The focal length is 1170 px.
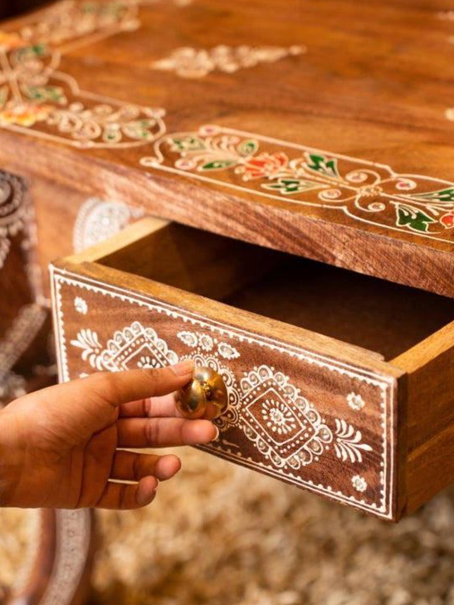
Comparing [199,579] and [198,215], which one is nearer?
[198,215]

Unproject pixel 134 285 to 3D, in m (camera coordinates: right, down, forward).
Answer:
(-0.06, -0.01, 0.77)

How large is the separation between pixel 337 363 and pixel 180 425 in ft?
0.48

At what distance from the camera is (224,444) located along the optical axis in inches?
30.5

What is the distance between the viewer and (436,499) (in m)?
1.50

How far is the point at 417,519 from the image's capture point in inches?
58.2

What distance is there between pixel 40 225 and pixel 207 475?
66 cm

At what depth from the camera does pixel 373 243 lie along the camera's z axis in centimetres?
76

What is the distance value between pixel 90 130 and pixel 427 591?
710mm

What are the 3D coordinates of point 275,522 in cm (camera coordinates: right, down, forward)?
(6, 28, 148)

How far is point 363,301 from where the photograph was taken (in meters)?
0.93

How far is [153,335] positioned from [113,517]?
79 cm

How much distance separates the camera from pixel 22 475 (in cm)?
75

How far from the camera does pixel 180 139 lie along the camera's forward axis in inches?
36.5

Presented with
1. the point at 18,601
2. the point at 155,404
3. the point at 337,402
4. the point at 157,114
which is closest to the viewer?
the point at 337,402

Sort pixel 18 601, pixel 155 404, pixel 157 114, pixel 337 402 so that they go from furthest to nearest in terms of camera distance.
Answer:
1. pixel 18 601
2. pixel 157 114
3. pixel 155 404
4. pixel 337 402

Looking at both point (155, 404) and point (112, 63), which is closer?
point (155, 404)

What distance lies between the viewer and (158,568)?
1413 millimetres

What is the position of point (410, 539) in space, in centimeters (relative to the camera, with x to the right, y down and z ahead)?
(23, 29, 144)

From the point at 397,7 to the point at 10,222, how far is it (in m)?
0.47

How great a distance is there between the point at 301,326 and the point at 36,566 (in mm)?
539

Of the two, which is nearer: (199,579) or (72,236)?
(72,236)

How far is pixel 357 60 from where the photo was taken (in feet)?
3.54
